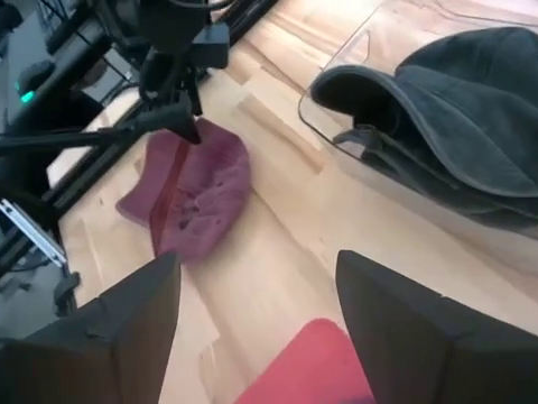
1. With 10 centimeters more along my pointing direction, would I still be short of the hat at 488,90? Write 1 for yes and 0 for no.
1
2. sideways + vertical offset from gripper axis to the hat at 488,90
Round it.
You'd move 18 centimeters to the right and 4 centimeters up.
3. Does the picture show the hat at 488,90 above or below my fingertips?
The hat at 488,90 appears above the fingertips in the picture.
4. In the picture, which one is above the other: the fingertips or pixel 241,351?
In the picture, the fingertips are above pixel 241,351.
